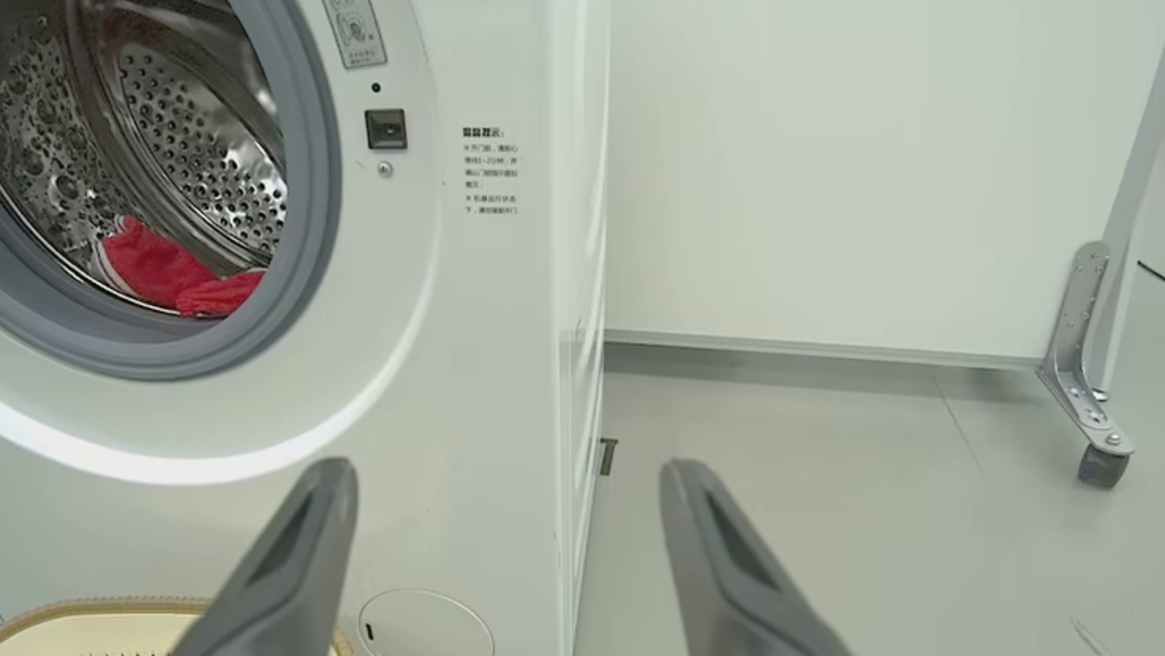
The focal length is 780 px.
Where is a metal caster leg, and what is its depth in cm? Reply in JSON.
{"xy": [1105, 457], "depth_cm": 81.1}
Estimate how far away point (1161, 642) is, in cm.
64.7
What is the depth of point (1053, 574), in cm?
72.5
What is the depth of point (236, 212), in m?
0.84
